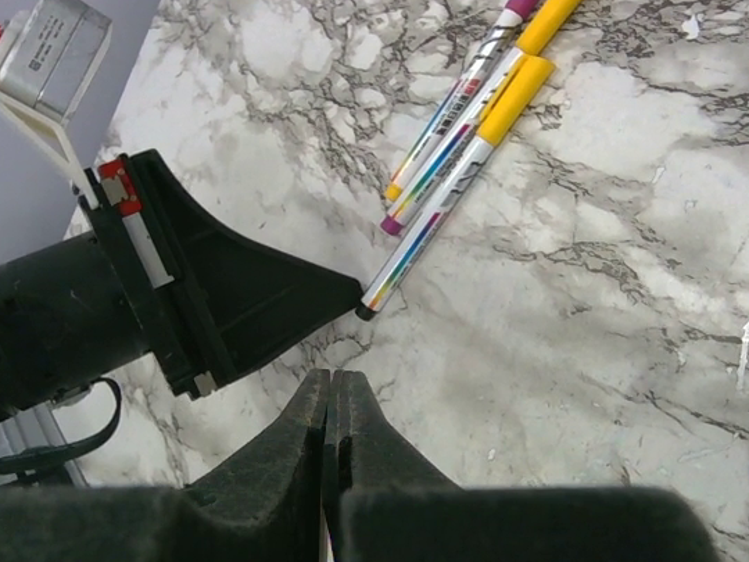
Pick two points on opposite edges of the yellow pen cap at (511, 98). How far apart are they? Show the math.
Physical size ~ 4.0 cm
Opposite edges: (483, 137), (541, 58)
Apparent size = sqrt((541 - 483)**2 + (137 - 58)**2) = 98 px
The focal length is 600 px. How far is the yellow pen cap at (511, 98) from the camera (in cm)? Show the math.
Distance = focal length * physical size / apparent size = 600 * 4.0 / 98 = 24.5 cm
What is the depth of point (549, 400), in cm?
23.0
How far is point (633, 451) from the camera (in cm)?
20.8
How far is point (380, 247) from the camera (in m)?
0.303
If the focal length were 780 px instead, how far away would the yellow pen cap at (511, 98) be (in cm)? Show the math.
Distance = focal length * physical size / apparent size = 780 * 4.0 / 98 = 31.8 cm
